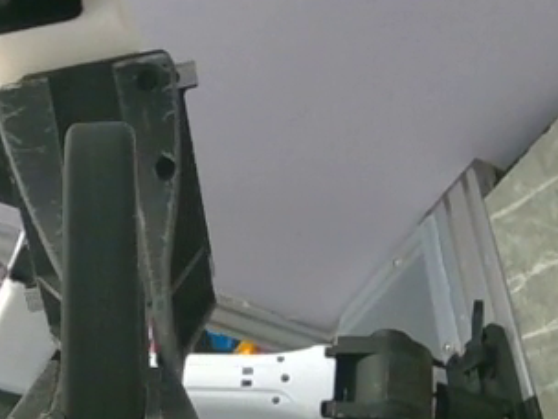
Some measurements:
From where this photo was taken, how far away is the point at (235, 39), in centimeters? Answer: About 74.5 cm
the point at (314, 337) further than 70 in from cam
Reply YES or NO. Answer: NO
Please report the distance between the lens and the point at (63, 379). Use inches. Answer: About 4.5 in
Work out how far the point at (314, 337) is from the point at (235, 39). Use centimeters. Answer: About 40.3 cm
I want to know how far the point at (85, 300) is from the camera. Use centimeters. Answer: About 11.8 cm
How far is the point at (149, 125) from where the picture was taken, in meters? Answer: About 0.289 m
